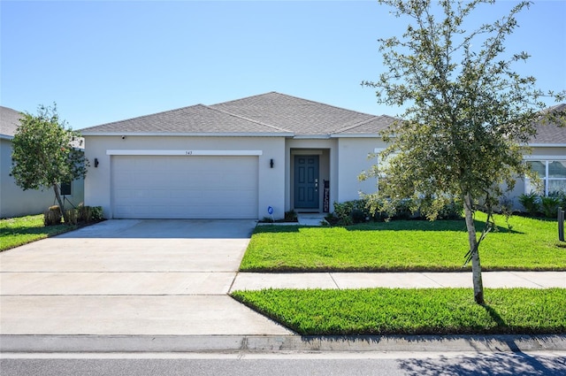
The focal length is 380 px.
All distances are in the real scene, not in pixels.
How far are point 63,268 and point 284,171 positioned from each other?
27.0 feet

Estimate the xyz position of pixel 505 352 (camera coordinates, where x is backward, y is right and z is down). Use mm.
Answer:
(-4043, 2363, 1747)

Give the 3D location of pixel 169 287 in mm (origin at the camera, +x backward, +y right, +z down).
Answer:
(-6059, -1809, 1577)

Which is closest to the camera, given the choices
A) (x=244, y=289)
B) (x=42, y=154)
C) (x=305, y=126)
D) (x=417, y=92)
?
(x=417, y=92)

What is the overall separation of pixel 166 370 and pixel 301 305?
1.92 meters

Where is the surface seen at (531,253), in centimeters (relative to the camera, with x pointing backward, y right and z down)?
(-816, 532, 140)

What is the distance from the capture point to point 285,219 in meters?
13.6

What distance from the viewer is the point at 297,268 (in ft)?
22.8

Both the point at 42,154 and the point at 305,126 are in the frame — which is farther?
the point at 305,126

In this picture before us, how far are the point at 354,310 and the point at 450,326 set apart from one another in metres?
1.11

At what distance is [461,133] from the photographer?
14.5ft

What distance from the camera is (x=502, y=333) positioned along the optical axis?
4.36 metres

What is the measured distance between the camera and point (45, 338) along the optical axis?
4.27 m

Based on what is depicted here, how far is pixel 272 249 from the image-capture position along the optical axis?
825 centimetres

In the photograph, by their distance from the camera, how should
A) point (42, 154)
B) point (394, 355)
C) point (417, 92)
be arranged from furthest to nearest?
point (42, 154), point (417, 92), point (394, 355)

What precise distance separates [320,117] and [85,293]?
13.2m

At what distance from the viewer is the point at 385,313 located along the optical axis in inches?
183

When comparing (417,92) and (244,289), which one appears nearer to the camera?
(417,92)

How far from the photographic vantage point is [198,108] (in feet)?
52.1

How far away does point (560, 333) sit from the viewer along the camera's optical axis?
4.33m

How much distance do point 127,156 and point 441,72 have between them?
11945 mm

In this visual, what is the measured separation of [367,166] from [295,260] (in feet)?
24.0

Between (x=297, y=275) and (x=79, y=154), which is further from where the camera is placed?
(x=79, y=154)
